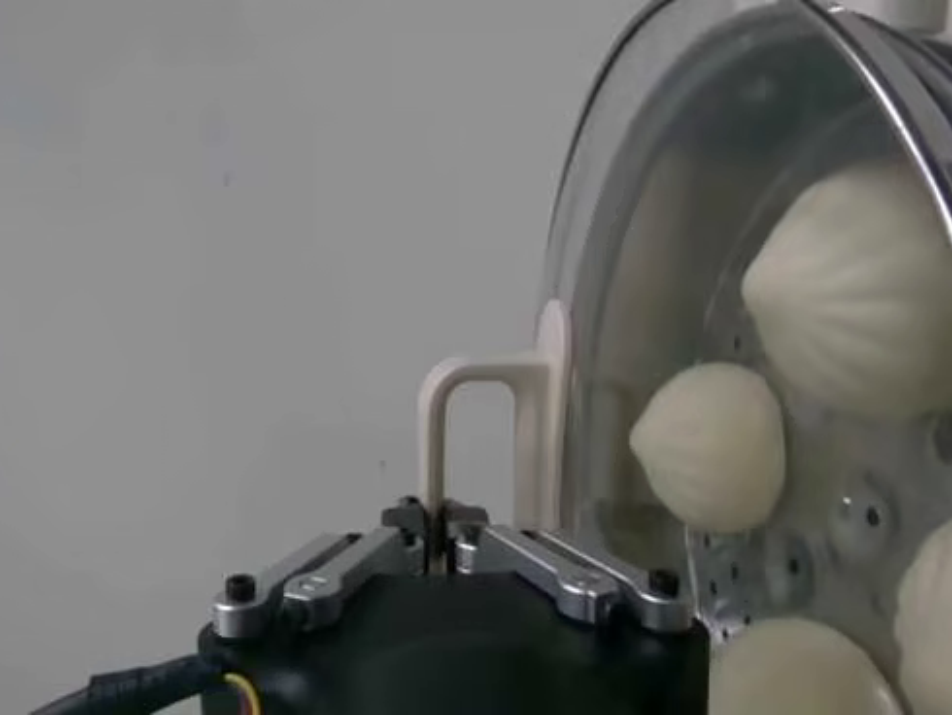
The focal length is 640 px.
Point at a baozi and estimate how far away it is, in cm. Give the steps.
Pixel: (706, 436)
Endpoints: (707, 364), (707, 529)
Apparent size = 529 - 364 = 165 px
Real size ~ 7.3 cm
Distance from the camera = focal length * real size / apparent size = 640 * 7.3 / 165 = 28.3 cm
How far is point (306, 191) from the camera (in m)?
0.51
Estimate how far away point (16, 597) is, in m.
0.57
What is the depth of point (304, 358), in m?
0.53
